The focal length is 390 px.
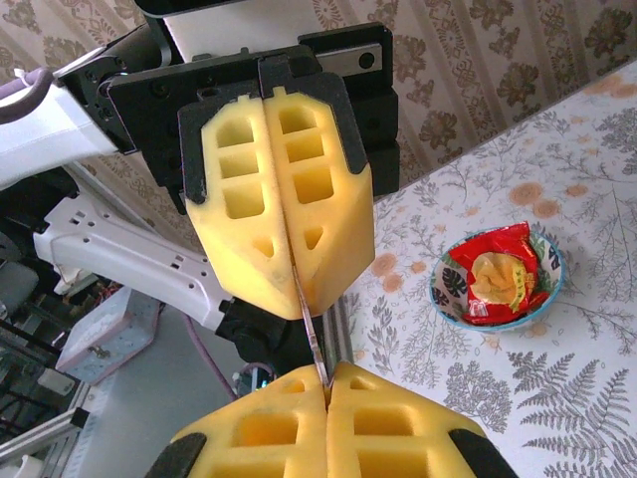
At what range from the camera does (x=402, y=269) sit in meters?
0.519

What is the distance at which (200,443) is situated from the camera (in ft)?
0.201

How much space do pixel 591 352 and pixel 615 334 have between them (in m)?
0.025

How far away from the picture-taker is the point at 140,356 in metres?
0.747

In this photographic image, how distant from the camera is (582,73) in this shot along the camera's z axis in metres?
0.629

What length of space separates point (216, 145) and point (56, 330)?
10.305ft

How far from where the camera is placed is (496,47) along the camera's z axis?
596 millimetres

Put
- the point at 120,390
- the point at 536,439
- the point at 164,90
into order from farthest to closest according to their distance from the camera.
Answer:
the point at 120,390, the point at 536,439, the point at 164,90

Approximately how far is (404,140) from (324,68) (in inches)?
22.06

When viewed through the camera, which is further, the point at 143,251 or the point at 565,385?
the point at 143,251

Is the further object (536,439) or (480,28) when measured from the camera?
(480,28)

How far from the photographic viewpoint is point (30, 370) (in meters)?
2.456

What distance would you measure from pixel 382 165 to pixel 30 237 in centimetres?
36.0

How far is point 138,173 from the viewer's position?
671 mm

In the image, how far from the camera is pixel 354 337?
0.486 meters

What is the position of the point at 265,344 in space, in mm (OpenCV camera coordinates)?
(-59, 110, 407)

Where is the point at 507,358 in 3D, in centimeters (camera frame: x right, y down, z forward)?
(17.6, 11.3, 36.5)
